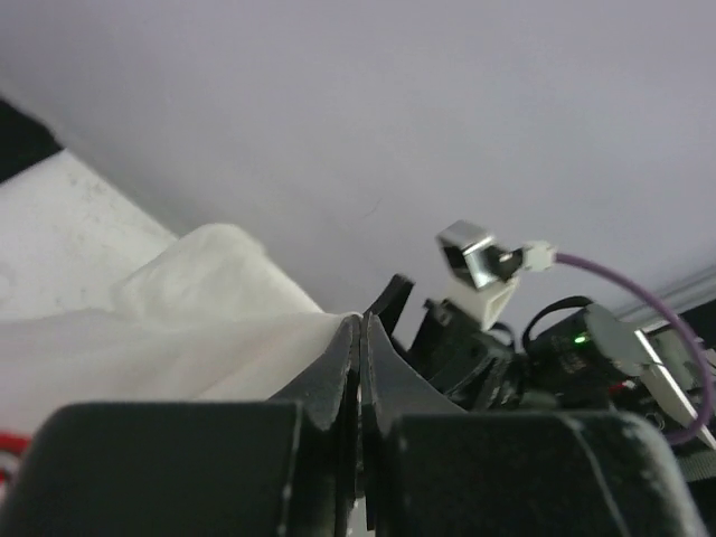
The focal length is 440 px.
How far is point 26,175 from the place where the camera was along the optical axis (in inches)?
21.53

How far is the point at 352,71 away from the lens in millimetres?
563

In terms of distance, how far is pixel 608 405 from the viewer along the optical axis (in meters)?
0.314

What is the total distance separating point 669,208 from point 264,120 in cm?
58.5

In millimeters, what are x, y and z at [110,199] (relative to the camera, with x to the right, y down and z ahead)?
(-360, -100, 616)

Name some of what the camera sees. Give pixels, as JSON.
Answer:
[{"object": "white cloth", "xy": [213, 324]}]

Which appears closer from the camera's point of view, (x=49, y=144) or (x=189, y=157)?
(x=49, y=144)

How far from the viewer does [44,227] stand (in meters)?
0.531

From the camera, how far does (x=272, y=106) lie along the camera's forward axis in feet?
2.005

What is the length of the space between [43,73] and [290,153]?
0.382 meters

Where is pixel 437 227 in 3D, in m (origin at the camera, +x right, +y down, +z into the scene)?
(0.115, -0.067, 0.685)

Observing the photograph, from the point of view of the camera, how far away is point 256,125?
0.632 metres

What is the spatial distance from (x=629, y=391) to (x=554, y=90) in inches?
14.92

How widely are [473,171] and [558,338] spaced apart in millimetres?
357

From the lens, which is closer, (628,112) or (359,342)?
(359,342)

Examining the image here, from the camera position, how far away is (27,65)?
2.085 feet

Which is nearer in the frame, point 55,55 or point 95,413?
point 95,413

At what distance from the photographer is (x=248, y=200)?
0.712 m
